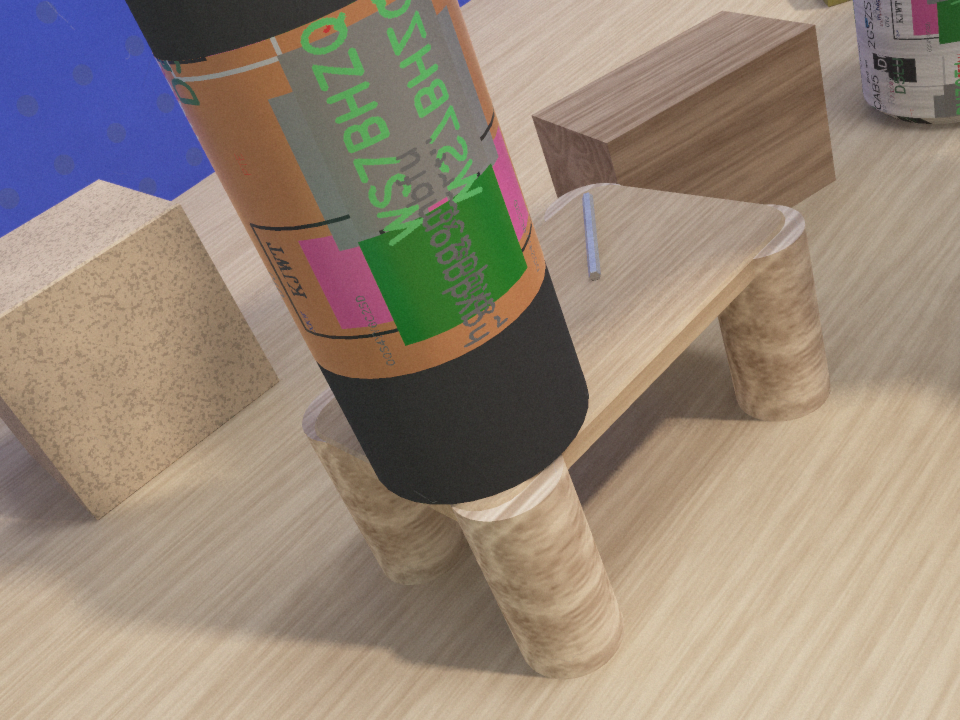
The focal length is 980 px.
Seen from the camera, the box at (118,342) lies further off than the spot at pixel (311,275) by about 17.7 centimeters.
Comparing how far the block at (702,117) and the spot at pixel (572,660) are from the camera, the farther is the block at (702,117).
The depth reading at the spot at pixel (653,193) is 32.4 centimeters.
